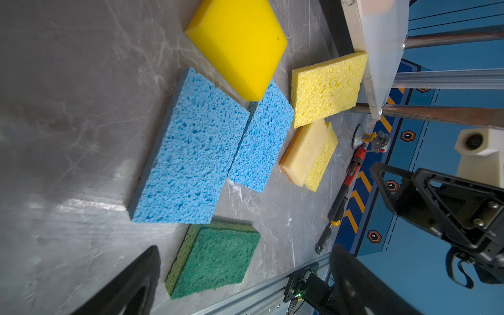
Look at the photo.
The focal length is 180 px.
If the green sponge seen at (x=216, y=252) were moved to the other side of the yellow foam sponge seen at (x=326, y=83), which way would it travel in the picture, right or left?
right
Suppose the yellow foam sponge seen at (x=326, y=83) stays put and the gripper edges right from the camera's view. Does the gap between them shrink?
yes
